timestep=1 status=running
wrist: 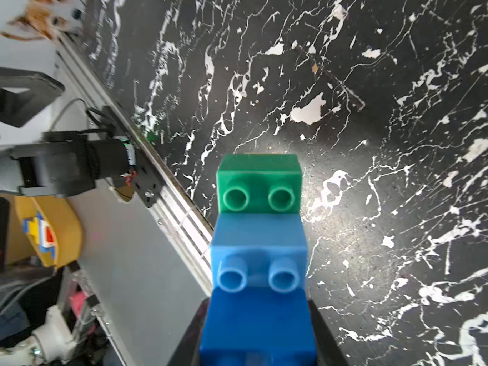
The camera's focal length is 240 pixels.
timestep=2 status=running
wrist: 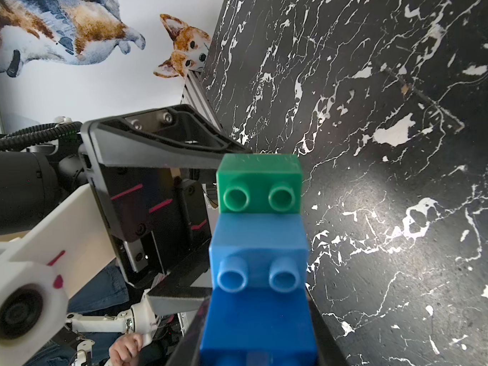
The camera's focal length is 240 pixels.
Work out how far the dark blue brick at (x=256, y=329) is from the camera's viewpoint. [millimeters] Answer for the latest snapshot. 70 mm
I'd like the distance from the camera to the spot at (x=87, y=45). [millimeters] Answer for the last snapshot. 581 mm
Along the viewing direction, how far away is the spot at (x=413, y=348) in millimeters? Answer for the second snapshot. 228 mm
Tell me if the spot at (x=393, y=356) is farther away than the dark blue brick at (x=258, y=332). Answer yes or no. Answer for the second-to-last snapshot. yes
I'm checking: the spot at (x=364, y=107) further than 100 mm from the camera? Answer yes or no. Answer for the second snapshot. yes
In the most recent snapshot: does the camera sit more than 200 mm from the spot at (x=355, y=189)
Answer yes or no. yes
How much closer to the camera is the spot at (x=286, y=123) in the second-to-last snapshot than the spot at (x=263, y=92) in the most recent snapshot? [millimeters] 140 mm
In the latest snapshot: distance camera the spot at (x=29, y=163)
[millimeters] 179 mm
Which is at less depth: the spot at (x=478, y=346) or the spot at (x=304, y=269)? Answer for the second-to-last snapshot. the spot at (x=304, y=269)
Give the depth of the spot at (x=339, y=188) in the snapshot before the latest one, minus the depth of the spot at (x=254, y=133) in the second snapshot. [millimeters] -190 mm
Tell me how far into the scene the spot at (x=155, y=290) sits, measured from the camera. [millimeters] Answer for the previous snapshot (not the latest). 514 mm
